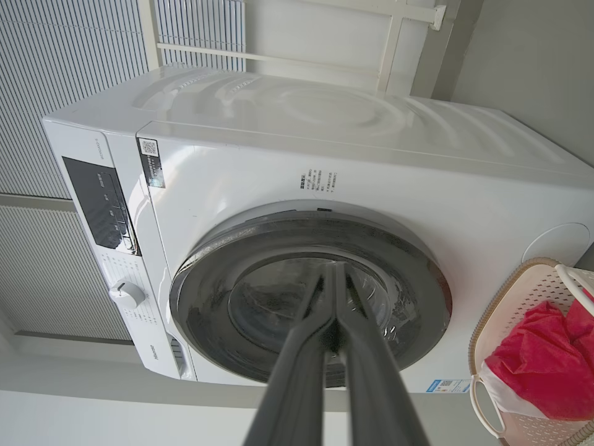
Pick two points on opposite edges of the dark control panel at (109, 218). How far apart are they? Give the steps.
True size: about 14.9 cm
Edges: (88, 163), (122, 251)
Size in pixels = sqrt((122 - 88)^2 + (251 - 163)^2) = 94 px
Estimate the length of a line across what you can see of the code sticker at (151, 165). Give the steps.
True size: about 6.6 cm
Edges: (146, 138), (155, 187)
Size in pixels = sqrt((155 - 146)^2 + (187 - 138)^2) = 50 px
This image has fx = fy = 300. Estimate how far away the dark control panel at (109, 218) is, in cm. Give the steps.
Distance from the camera = focal length * true size / size in pixels = 300 * 14.9 / 94 = 47.6 cm
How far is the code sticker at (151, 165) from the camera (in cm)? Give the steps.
Distance from the camera = focal length * true size / size in pixels = 300 * 6.6 / 50 = 39.6 cm
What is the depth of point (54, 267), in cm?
179.1
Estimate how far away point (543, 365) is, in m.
0.439
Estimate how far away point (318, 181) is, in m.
0.425
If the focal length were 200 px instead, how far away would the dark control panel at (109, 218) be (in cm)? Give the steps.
Distance from the camera = focal length * true size / size in pixels = 200 * 14.9 / 94 = 31.7 cm
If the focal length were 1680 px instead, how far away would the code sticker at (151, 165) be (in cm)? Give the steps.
Distance from the camera = focal length * true size / size in pixels = 1680 * 6.6 / 50 = 221.8 cm
